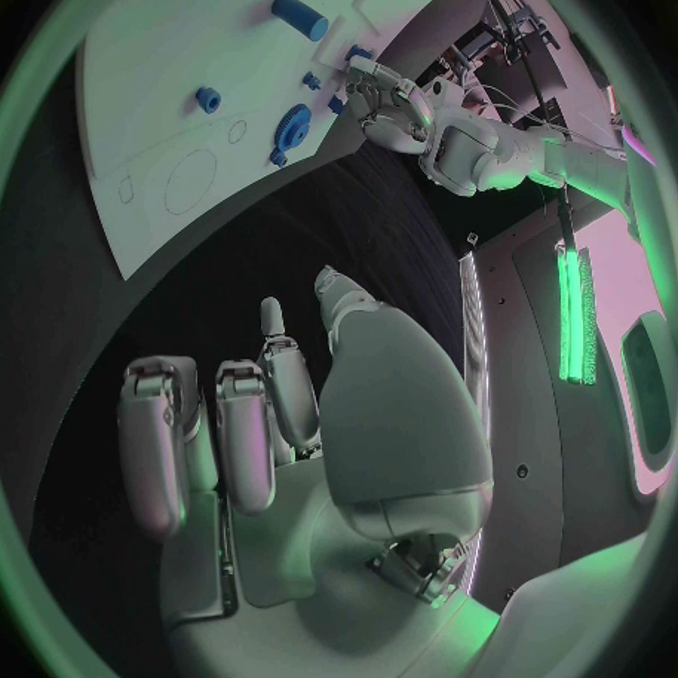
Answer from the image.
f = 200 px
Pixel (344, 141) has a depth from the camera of 0.46 m.
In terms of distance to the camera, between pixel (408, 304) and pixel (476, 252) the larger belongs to pixel (476, 252).
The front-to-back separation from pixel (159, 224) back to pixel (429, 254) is 1.58 m.
